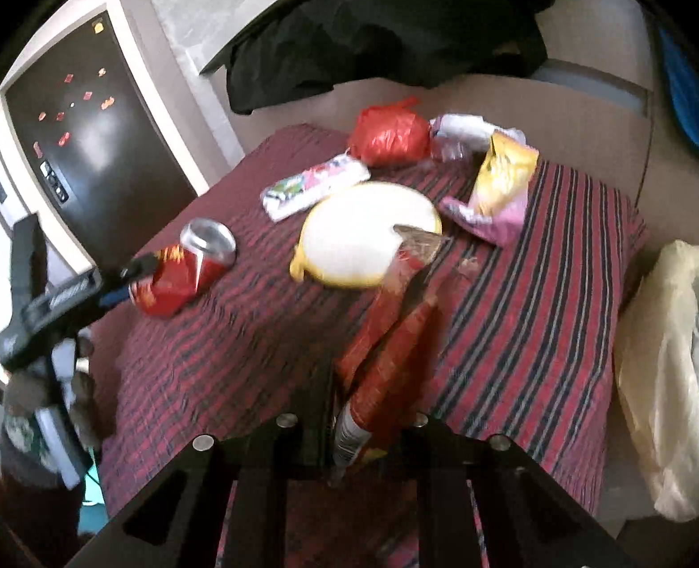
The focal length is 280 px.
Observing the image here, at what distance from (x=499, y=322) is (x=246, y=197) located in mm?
348

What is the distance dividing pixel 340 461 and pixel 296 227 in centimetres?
21.9

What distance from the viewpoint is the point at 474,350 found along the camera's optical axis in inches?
5.01

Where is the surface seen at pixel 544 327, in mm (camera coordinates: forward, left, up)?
(120, -106, -23)

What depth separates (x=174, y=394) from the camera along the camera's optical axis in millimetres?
162

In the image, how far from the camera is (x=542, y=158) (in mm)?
222

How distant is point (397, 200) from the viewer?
0.651 ft

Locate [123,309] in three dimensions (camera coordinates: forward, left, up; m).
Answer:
(0.280, 0.310, -0.030)

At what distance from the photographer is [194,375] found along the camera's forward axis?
0.169 metres

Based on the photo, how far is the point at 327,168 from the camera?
27.0 cm

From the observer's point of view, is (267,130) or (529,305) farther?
(267,130)

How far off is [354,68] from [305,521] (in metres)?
0.457

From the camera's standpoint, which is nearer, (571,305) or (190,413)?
(571,305)

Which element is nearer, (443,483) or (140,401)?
(443,483)

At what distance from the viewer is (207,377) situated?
0.165 meters

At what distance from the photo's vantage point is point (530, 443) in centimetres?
8.6

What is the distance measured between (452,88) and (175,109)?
81.8cm

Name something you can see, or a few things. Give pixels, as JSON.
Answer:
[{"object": "red snack wrapper", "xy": [388, 333]}, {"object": "pale bag", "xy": [664, 373]}]
